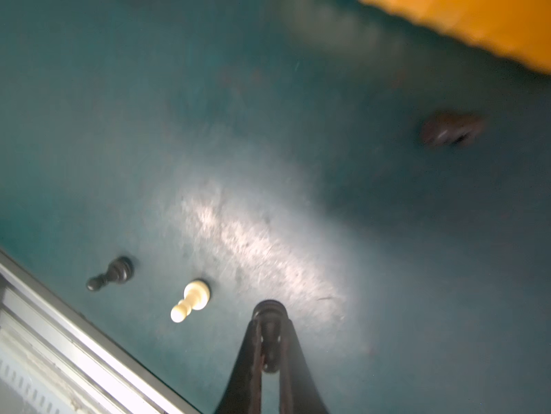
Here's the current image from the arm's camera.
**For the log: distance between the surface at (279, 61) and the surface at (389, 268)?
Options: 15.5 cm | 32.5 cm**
15.5 cm

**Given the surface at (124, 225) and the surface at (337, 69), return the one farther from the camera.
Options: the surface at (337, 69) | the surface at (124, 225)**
the surface at (124, 225)

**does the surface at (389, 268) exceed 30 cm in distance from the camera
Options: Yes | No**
No

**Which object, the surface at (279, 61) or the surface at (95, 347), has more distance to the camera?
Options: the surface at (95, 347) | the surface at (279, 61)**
the surface at (95, 347)

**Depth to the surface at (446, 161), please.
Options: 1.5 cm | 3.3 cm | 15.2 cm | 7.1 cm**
15.2 cm

